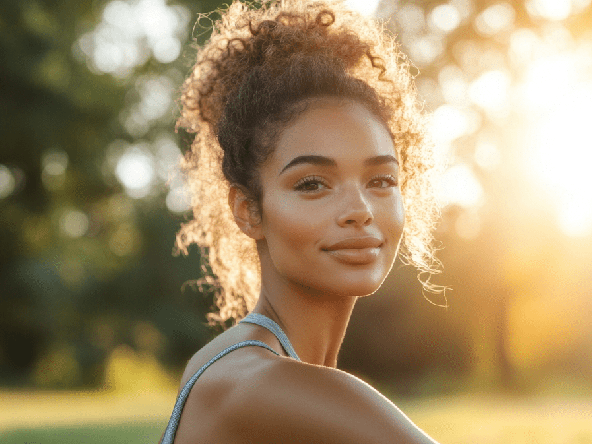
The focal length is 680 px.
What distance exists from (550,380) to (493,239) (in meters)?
5.61

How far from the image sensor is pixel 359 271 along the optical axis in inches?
82.4

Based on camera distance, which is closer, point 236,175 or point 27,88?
point 236,175

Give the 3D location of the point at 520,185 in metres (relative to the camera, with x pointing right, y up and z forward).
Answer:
(5.59, 0.92, 16.62)

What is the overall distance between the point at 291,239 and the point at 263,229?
8.0 inches

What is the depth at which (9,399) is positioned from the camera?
16.6 m

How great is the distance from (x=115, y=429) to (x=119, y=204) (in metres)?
9.91

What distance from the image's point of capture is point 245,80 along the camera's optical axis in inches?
96.5

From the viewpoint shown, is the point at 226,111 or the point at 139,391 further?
the point at 139,391

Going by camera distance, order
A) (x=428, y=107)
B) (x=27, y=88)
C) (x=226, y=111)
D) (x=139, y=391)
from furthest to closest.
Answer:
(x=139, y=391)
(x=27, y=88)
(x=428, y=107)
(x=226, y=111)

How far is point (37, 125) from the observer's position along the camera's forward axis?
56.4ft

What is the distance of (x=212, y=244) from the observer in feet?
10.7

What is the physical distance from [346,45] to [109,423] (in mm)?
10882

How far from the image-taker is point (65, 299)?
1761 cm

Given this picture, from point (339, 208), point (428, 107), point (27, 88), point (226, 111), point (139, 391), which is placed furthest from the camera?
point (139, 391)

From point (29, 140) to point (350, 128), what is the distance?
17.2 meters

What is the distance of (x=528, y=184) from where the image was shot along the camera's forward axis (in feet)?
54.4

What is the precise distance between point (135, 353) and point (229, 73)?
62.0 ft

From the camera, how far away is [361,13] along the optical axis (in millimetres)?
2888

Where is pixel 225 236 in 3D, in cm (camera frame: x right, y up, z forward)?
(-33, -7, 314)

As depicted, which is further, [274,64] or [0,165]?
[0,165]

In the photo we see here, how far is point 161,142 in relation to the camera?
65.1 ft

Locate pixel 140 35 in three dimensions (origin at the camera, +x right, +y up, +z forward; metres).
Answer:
(-4.22, 5.07, 18.51)
